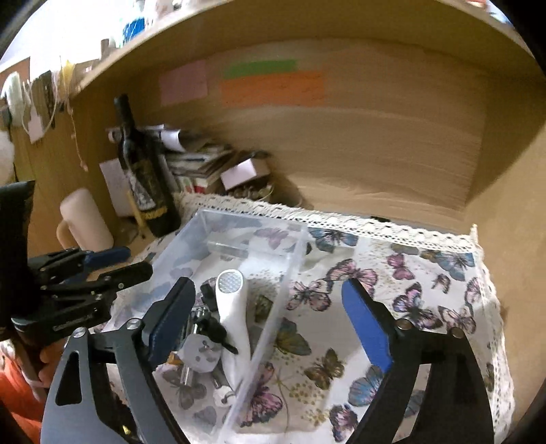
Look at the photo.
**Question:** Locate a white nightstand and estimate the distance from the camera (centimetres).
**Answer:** I don't see a white nightstand.

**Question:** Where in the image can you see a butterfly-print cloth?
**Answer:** (409, 280)

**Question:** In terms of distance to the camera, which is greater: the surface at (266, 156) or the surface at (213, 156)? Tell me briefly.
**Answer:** The surface at (266, 156), by depth.

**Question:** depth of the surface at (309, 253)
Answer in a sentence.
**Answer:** That's 31.9cm.

